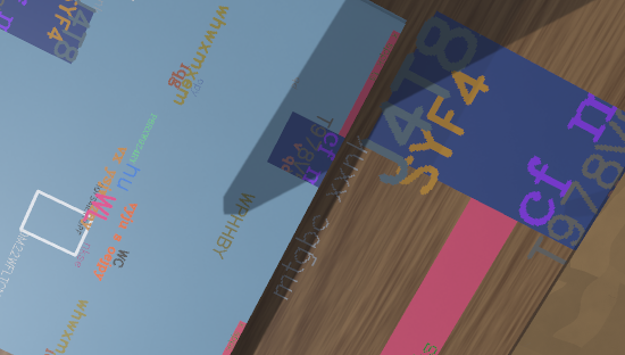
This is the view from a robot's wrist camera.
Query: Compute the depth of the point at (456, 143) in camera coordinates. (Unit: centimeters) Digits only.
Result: 24.3
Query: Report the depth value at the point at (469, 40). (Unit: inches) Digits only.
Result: 9.3
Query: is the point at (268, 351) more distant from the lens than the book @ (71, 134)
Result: Yes.
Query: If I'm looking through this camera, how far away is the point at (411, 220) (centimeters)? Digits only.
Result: 24.7
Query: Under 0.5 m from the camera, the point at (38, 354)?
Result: Yes.
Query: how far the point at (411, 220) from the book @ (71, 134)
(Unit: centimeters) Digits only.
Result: 10.4
